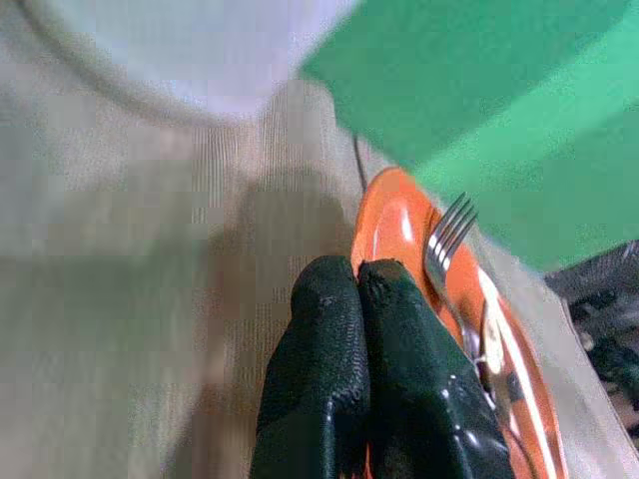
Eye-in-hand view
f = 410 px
quick q: the spot at (112, 382) farther from cam than the spot at (583, 239)? No
quick q: the spot at (354, 125) farther from cam than the spot at (105, 69)? Yes
quick q: the spot at (400, 56) farther from cam than the spot at (207, 41)? Yes
I want to know how far the spot at (392, 81) is from the camera. I need it in centimeters. Round it. Digits only. 27
What's the 3D distance the spot at (112, 382) to the spot at (583, 239), in centimeters? Round it. Digits only. 56
